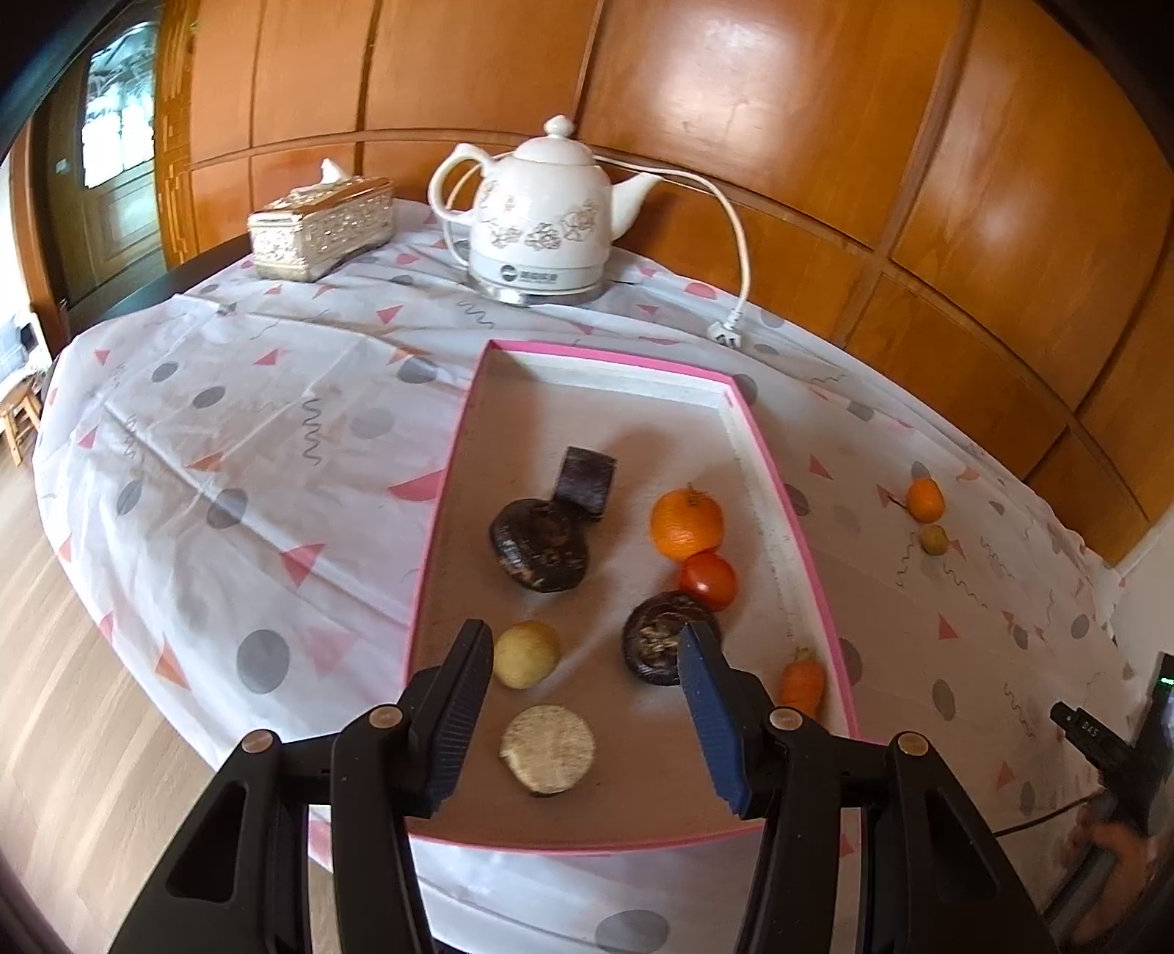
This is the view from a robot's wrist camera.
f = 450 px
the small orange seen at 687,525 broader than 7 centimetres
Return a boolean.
false
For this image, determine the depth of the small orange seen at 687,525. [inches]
8.3
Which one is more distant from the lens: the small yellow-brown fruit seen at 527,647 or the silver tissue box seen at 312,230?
silver tissue box
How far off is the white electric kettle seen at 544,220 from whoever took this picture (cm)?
34.2
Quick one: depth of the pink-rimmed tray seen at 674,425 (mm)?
308
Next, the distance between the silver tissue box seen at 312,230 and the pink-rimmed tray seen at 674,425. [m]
0.439
